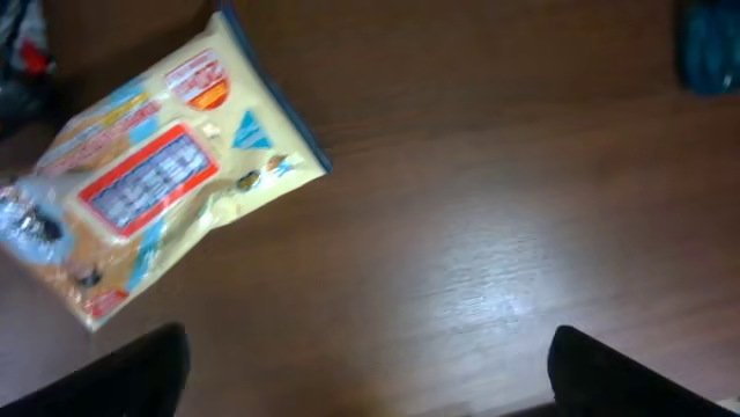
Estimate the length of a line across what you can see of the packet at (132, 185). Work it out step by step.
Physical size ≈ 22.6 cm
Edges: (21, 261), (275, 89)
Size in pixels = √((275 − 21)² + (261 − 89)²) = 307 px
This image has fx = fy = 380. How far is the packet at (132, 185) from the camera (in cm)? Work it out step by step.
Distance = focal length × physical size ÷ size in pixels = 380 × 22.6 ÷ 307 = 28.0 cm
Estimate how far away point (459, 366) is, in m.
0.380
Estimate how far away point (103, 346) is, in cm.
31.9
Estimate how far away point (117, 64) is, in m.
0.278
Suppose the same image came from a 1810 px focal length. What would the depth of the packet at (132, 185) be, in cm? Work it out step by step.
Distance = focal length × physical size ÷ size in pixels = 1810 × 22.6 ÷ 307 = 133.2 cm
